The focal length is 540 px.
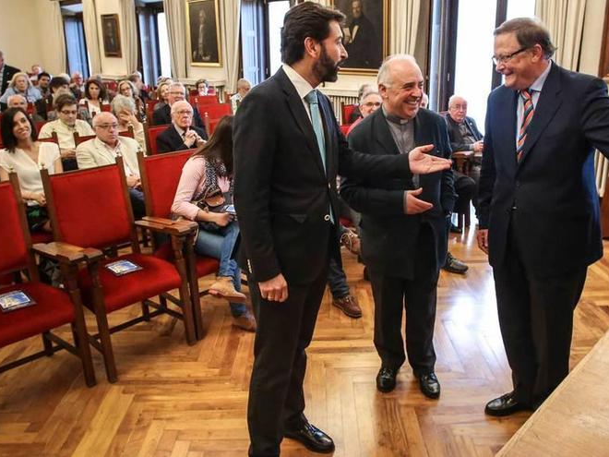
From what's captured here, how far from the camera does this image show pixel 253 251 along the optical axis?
1614 millimetres

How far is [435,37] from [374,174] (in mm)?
5514

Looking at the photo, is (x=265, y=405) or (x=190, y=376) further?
(x=190, y=376)

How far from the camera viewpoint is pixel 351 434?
2201mm

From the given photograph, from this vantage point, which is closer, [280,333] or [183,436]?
[280,333]

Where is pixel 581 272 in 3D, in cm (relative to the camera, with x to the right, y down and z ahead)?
(103, 16, 197)

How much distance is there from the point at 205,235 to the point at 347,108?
10.6 ft

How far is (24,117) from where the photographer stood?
3845mm

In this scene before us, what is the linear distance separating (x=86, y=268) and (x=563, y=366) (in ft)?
7.64

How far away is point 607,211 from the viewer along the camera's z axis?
4430mm

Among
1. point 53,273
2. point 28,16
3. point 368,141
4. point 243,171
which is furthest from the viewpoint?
point 28,16

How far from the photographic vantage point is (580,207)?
185cm

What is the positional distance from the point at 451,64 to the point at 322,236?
5.90 m

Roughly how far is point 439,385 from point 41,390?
1899 millimetres

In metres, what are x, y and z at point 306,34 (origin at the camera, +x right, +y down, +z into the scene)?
(0.01, -0.57, 1.58)

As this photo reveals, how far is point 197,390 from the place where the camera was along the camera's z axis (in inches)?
101

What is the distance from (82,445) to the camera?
2.18 m

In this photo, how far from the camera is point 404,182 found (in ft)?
7.19

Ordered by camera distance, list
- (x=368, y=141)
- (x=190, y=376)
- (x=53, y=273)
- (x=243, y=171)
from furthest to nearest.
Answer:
(x=53, y=273) → (x=190, y=376) → (x=368, y=141) → (x=243, y=171)

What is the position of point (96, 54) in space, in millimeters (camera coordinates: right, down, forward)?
(-4961, -4139, 12867)

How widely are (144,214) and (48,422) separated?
5.98ft

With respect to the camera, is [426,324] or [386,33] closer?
[426,324]

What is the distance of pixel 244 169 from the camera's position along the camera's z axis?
1571 mm
